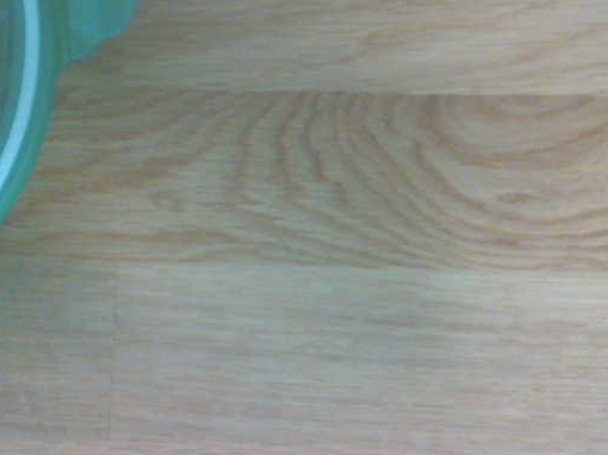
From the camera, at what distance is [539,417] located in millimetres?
219

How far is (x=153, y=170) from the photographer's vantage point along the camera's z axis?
0.228 metres

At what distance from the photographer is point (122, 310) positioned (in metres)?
0.226

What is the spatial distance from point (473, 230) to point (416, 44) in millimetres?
61

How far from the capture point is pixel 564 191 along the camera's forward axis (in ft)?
0.733

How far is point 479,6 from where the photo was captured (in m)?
0.228

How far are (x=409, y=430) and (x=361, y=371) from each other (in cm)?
2.3

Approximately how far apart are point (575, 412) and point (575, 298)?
0.113 ft

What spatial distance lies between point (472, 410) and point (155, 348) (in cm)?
9.9

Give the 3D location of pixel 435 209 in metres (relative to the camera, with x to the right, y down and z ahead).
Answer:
(0.041, -0.006, 0.223)

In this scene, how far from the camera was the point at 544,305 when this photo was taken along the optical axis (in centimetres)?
22.1

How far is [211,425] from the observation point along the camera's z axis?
0.730 feet

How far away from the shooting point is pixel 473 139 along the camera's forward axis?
0.225m

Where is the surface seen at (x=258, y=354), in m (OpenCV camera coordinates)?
(-0.014, 0.039, 0.223)

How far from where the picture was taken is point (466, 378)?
8.68 inches

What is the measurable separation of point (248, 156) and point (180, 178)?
22 millimetres

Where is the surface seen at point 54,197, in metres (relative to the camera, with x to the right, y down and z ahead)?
(-0.078, -0.009, 0.229)

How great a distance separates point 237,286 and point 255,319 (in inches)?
0.46
